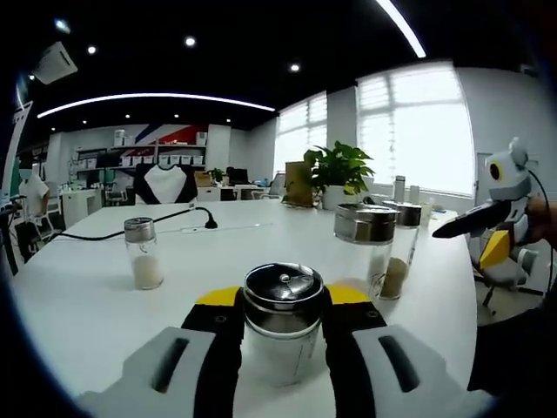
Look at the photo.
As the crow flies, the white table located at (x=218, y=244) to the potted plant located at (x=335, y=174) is 69 centimeters.
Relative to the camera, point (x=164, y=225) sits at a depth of 46 centimeters.
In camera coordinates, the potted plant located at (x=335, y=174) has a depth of 88 centimeters.
